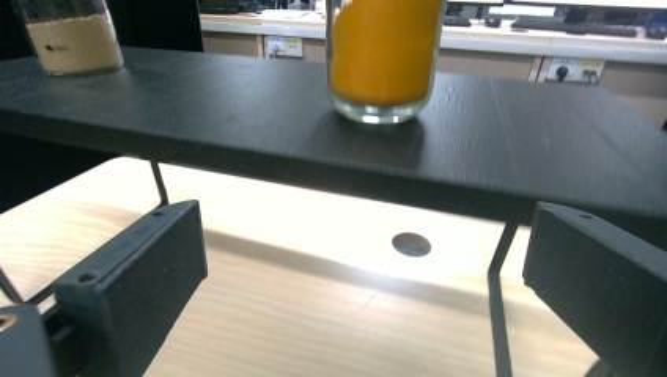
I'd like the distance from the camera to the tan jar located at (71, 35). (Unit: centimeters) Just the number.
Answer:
27.1
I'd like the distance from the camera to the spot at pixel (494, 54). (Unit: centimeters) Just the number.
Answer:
143.8
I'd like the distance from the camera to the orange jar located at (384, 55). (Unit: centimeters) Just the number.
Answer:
17.5
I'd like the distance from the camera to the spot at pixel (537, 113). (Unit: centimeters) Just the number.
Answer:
22.9
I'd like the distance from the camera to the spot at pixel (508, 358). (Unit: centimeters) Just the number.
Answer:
28.7
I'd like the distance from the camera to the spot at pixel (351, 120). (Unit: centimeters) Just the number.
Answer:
20.5
